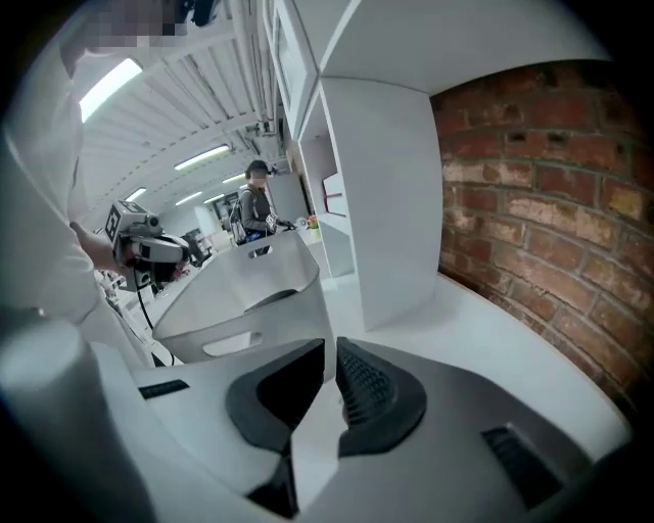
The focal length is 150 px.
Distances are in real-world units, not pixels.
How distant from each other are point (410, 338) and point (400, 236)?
0.23 metres

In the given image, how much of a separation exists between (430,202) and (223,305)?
1.800ft

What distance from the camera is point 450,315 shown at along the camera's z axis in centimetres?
32.4

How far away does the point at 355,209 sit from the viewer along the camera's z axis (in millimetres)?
233

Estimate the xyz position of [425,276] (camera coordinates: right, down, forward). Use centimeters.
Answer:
(23.7, 3.1, 34.0)

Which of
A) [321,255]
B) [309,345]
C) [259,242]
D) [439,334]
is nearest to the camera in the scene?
[309,345]

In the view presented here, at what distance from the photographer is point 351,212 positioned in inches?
9.16

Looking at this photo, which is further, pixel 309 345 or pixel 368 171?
pixel 368 171

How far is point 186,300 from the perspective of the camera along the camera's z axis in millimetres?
231

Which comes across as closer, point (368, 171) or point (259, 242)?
point (368, 171)

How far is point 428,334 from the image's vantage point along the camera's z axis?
0.30 meters

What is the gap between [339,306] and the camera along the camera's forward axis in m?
0.46

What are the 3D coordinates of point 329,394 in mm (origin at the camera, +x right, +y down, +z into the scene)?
(2, 247, 239)

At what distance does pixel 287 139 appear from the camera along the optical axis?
2.37 meters

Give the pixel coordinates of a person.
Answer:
(257,205)

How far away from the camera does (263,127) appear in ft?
6.75

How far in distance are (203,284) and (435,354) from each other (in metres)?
0.54

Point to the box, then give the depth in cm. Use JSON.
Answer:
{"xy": [257, 287], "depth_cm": 49.2}

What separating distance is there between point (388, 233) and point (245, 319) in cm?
25.4
